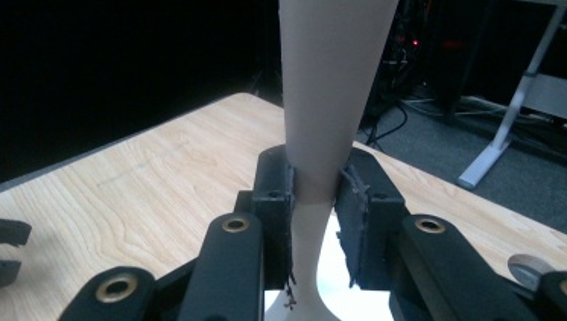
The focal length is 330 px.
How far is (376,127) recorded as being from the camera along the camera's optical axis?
1765 millimetres

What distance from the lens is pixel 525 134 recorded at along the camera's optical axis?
5.514 ft

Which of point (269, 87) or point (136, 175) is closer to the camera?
point (136, 175)

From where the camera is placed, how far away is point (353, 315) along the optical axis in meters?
0.300

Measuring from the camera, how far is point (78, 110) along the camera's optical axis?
1.332 m

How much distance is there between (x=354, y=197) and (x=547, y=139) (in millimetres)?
2033

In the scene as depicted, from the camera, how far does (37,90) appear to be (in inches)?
47.04

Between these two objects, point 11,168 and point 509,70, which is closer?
point 11,168

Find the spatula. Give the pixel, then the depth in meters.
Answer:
(324, 114), 0.074 meters

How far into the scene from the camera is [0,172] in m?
1.214

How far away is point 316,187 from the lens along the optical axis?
9.1cm

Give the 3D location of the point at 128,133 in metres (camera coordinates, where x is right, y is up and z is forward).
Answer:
(-0.728, 0.129, 1.541)

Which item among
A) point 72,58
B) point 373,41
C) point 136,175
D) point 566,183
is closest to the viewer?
point 373,41

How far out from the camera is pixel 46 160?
52.42 inches

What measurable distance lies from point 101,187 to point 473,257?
0.482m

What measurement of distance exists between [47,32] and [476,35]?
1657 millimetres

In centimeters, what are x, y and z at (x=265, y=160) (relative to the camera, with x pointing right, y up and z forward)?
(-0.5, 0.0, 9.2)

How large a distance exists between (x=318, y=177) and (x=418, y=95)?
214.6 cm
